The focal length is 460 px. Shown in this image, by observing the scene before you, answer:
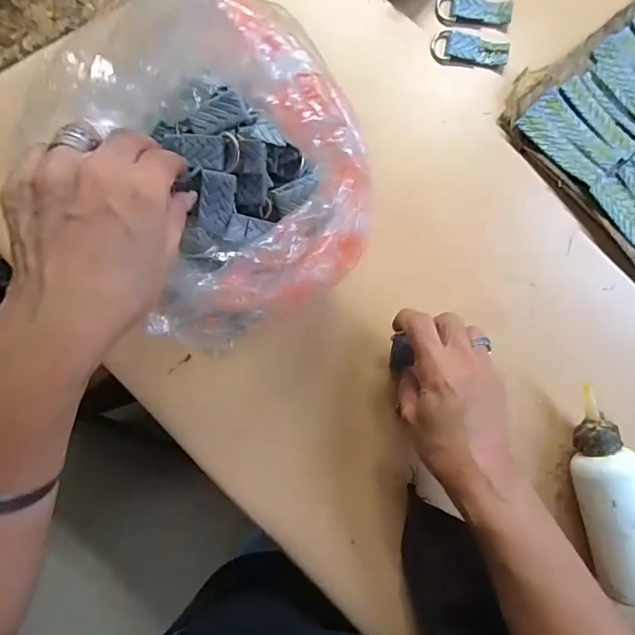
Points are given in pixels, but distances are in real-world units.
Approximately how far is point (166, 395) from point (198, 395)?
0.074 feet

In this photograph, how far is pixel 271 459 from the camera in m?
0.352

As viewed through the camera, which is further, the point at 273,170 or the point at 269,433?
the point at 269,433

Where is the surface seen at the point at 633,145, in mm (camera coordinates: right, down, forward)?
(247, -135, 335)

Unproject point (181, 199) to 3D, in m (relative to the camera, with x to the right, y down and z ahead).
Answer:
(-0.076, -0.068, 0.271)

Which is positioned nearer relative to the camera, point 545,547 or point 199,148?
point 545,547

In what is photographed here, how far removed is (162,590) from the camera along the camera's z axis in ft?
1.772

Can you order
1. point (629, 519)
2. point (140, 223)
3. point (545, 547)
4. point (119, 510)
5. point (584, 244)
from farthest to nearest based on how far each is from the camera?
point (119, 510) > point (584, 244) > point (629, 519) > point (545, 547) > point (140, 223)

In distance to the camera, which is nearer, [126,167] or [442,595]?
[126,167]

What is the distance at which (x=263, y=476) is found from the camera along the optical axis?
1.150 ft

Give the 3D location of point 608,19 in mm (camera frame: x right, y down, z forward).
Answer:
(234, -240, 347)

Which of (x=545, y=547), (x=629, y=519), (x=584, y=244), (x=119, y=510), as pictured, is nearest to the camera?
(x=545, y=547)

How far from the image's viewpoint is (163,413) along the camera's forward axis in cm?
35.2

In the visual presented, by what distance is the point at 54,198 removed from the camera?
0.693 ft

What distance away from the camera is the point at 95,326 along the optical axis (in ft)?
0.694

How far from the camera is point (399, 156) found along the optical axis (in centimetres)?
35.7

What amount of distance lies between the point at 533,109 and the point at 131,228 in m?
0.304

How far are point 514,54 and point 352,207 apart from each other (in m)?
0.221

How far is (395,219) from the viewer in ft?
1.146

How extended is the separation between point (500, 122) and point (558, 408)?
22.7cm

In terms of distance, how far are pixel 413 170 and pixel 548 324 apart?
16.1 cm

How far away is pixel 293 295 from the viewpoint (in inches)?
10.85

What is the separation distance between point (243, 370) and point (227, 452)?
0.202 feet
